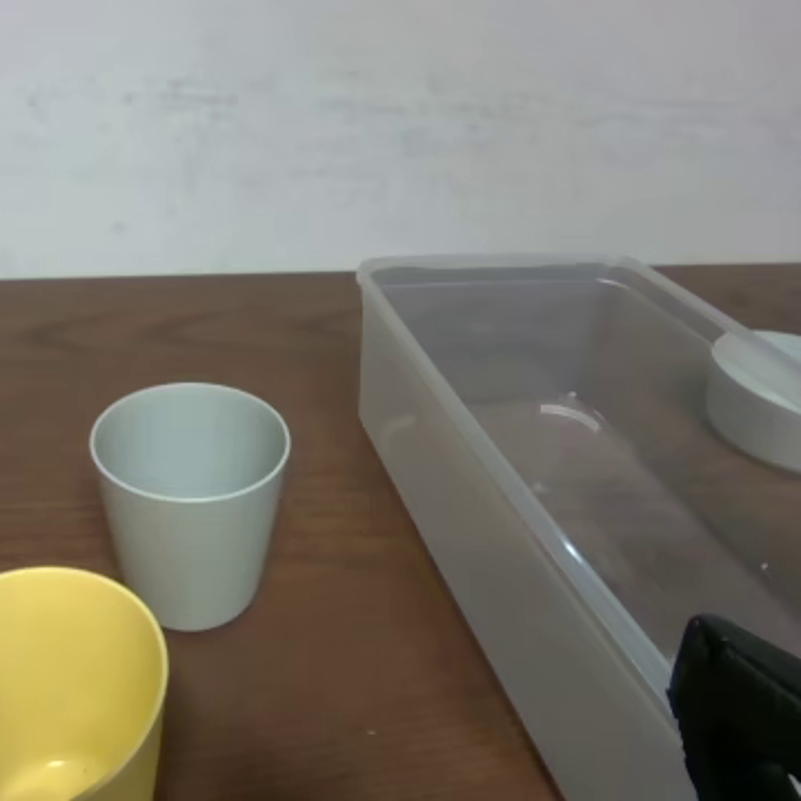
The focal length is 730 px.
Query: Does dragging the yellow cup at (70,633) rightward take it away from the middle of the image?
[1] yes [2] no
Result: 2
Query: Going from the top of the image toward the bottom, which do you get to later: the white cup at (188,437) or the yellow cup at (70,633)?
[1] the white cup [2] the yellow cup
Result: 2
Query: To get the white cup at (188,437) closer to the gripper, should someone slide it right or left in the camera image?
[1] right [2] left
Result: 1
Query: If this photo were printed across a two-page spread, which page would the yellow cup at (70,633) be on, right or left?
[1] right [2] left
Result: 2
